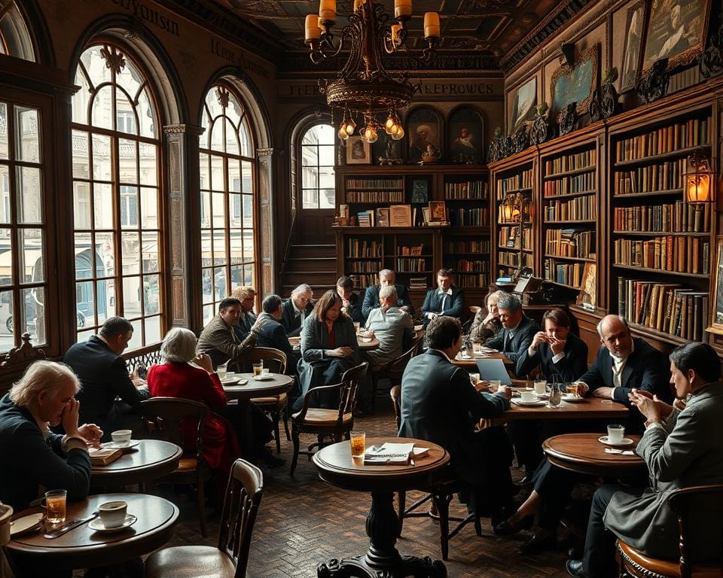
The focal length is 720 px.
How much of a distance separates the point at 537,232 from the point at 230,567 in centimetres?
711

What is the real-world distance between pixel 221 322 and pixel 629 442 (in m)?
4.18

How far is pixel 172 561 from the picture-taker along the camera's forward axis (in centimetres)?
318

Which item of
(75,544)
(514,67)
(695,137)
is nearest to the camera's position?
(75,544)

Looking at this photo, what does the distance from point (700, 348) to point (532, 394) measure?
66.3 inches

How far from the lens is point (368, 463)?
11.7ft

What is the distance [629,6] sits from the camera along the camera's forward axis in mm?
7148

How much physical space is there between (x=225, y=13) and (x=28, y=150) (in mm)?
4409

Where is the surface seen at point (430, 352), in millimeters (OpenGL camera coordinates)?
(412, -381, -4316)

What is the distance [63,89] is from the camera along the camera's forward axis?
6.19 m

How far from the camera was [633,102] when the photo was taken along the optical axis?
6.96 meters

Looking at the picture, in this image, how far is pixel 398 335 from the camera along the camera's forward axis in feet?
26.6

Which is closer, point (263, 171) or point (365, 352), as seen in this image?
point (365, 352)

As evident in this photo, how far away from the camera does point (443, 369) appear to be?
418cm

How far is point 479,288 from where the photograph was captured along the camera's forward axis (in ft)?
39.8

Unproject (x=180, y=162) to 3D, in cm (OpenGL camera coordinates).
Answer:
(-218, 152, -870)

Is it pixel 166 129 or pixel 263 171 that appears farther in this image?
pixel 263 171

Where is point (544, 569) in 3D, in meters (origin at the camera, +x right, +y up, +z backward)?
(1.04, -1.60, -4.11)

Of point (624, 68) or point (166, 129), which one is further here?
point (166, 129)

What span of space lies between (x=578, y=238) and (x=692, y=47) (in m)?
2.73

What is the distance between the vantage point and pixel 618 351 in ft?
15.4

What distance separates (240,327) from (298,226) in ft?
16.7

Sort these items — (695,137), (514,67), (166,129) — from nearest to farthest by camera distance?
1. (695,137)
2. (166,129)
3. (514,67)
